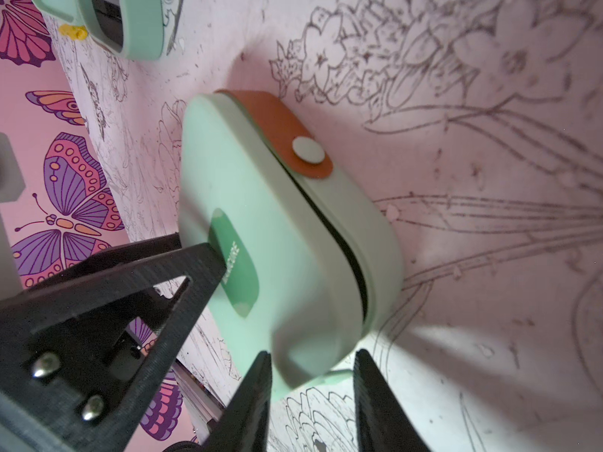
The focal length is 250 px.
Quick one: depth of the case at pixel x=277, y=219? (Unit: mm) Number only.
81

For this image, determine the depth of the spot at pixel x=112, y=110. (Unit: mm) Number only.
297

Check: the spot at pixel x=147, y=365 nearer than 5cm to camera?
no

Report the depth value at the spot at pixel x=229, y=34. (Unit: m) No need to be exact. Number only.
0.11

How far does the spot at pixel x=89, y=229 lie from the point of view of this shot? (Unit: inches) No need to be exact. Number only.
20

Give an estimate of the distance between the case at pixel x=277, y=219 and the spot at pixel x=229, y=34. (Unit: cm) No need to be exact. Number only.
9

